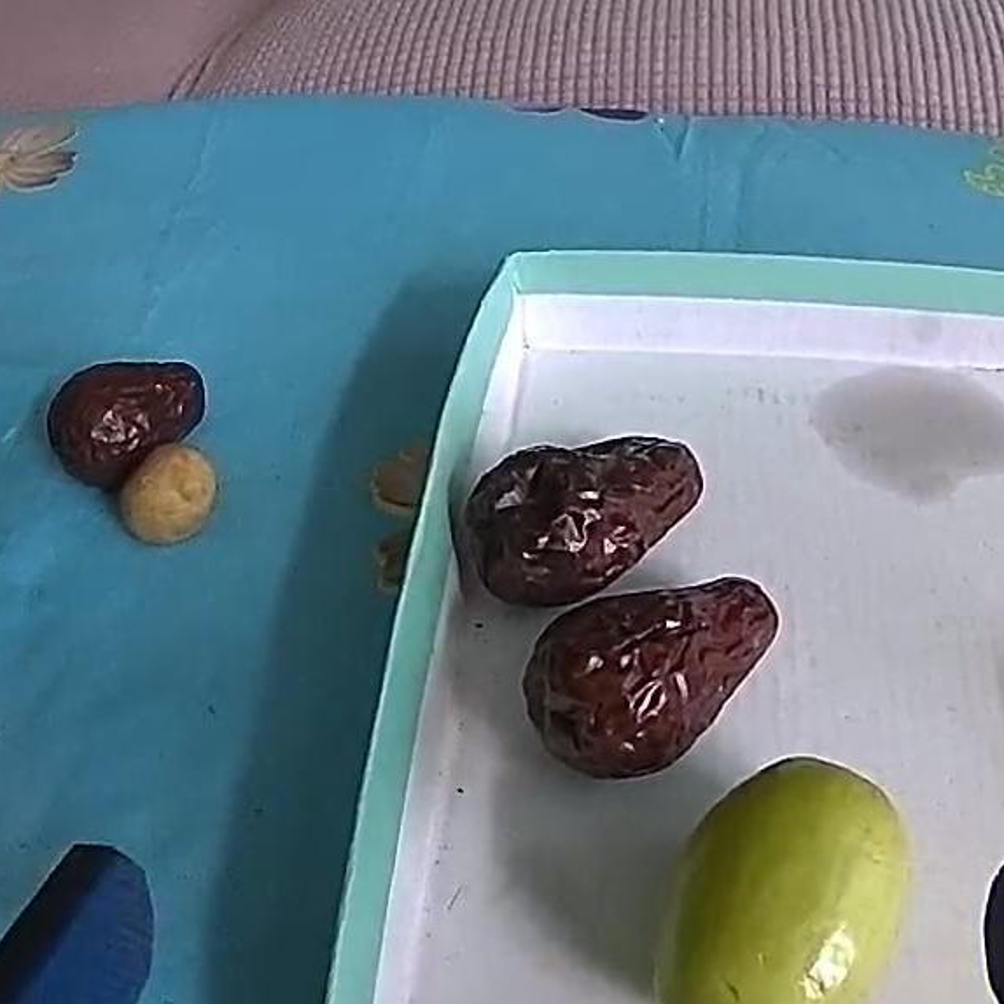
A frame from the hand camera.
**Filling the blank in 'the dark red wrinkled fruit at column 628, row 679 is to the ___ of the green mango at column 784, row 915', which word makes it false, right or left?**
right

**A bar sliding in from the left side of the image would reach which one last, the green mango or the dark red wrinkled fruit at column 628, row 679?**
the green mango

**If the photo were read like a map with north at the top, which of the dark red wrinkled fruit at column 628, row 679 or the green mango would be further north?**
the dark red wrinkled fruit

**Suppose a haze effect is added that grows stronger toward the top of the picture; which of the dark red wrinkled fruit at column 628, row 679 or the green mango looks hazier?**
the dark red wrinkled fruit

